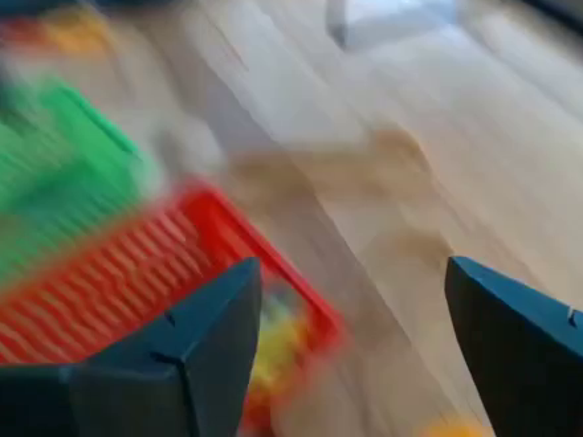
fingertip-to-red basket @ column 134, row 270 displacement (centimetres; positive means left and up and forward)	(+10.8, -5.8, +9.9)
